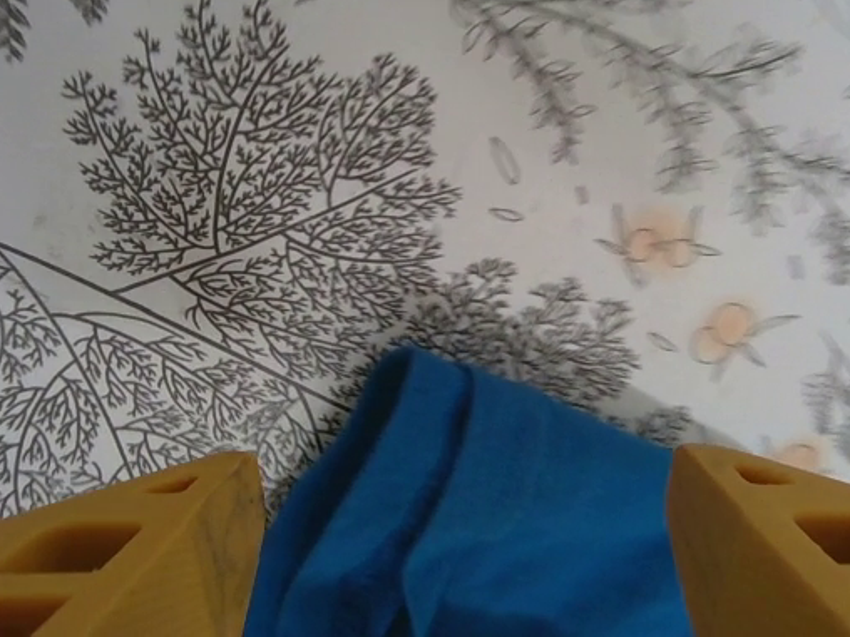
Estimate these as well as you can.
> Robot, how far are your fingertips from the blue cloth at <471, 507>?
2.8 centimetres.
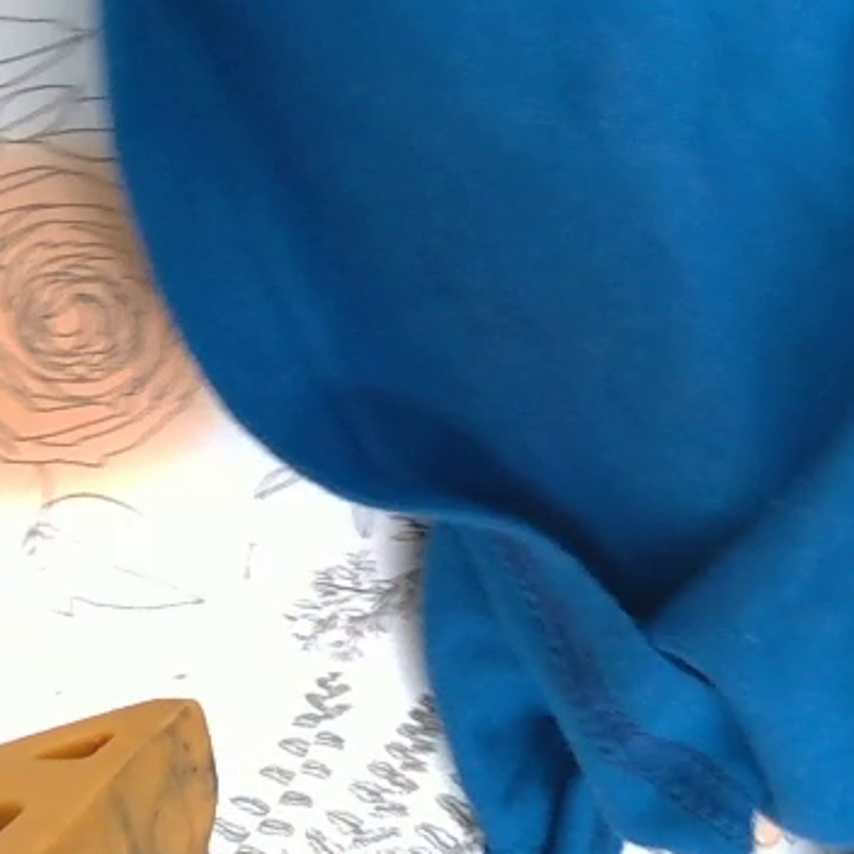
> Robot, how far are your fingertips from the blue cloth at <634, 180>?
7.1 centimetres.
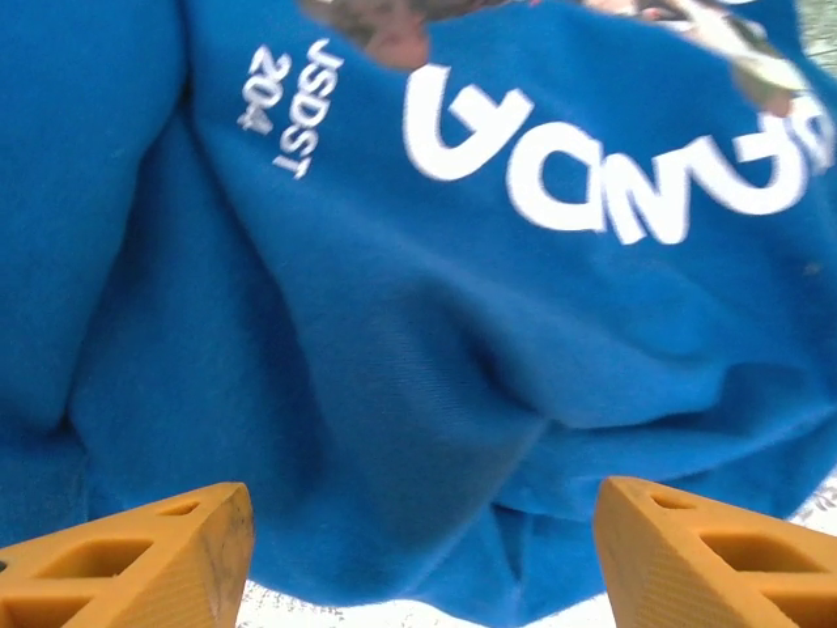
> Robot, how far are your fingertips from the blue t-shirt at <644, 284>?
8.1 centimetres.
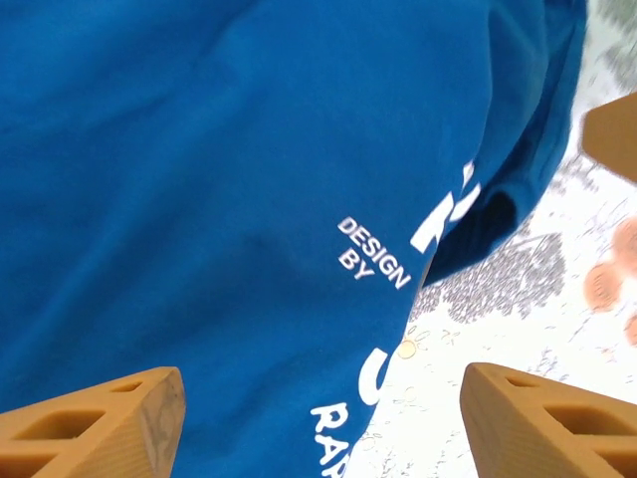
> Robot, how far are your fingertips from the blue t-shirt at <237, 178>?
9.6 centimetres.
